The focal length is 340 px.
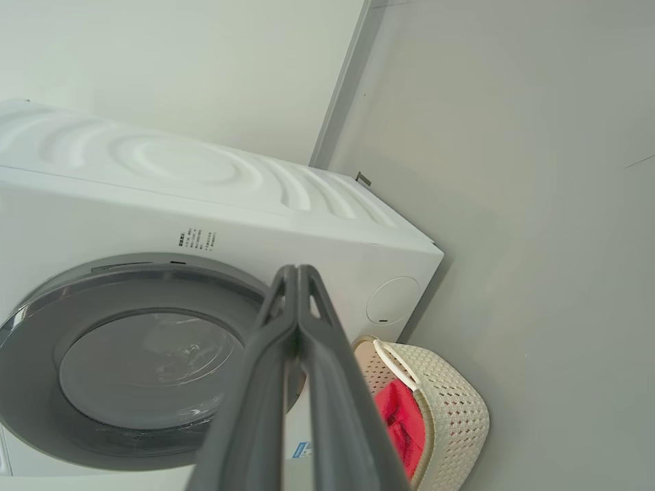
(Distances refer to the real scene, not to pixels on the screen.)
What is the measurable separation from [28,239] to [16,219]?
0.070 feet

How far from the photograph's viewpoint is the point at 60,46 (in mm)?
599

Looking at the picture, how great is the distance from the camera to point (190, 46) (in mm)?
687

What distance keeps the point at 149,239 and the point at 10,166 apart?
6.07 inches

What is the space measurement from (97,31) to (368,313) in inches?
29.89

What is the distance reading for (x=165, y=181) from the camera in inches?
14.91

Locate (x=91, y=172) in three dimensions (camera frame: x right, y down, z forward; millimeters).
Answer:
(-256, -79, 333)

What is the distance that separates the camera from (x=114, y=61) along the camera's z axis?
64.7cm

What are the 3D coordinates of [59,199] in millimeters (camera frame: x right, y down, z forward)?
(-253, -44, 285)

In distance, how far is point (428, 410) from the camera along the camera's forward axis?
0.374 metres

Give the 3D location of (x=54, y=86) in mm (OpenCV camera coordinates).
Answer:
(-567, -333, 620)

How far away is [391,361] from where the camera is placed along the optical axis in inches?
16.25

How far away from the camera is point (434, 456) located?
365mm

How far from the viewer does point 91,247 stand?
31.3 centimetres

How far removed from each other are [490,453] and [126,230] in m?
0.517

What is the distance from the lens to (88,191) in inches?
11.78

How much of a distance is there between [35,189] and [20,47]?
0.568m
